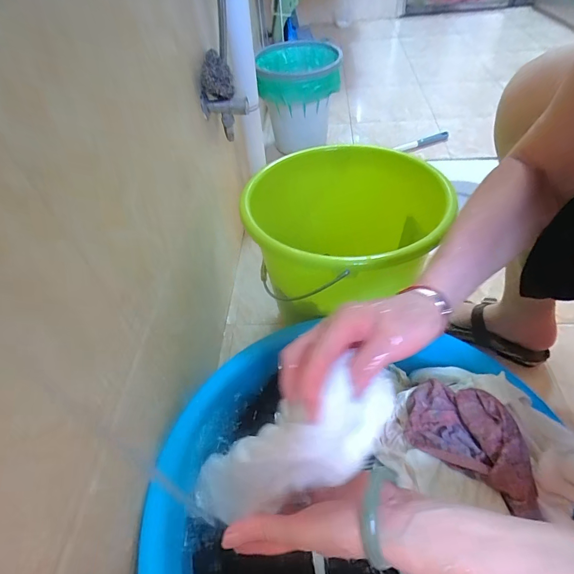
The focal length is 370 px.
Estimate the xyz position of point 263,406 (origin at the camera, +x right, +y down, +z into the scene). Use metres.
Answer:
(-0.036, 0.178, 0.549)

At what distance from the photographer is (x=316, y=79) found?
1015 mm

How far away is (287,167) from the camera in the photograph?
25.14 inches

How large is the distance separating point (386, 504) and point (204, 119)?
640 mm

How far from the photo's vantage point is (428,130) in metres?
1.315

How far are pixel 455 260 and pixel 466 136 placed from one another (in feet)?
3.801

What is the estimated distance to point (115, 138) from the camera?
1.237 feet

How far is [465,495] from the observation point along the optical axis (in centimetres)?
37.6

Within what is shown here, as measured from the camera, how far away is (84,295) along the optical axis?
32.7cm

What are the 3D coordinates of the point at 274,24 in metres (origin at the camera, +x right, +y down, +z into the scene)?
(-0.043, -0.920, 1.301)

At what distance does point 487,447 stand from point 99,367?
0.393 m

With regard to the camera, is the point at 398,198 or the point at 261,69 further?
the point at 261,69

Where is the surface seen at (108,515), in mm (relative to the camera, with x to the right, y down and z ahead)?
(-172, 221, 358)

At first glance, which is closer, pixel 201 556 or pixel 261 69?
pixel 201 556

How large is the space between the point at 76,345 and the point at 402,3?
2552 mm

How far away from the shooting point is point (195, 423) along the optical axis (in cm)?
49.5

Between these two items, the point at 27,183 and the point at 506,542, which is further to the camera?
the point at 27,183

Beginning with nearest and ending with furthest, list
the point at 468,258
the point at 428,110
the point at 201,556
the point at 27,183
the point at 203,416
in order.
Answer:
the point at 27,183 → the point at 468,258 → the point at 201,556 → the point at 203,416 → the point at 428,110

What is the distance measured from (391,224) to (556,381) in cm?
40.6

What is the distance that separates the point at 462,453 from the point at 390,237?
15.79 inches

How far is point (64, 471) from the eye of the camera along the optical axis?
11.69 inches

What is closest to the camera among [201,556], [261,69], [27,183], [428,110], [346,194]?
[27,183]

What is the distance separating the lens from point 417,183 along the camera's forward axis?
64.5 cm
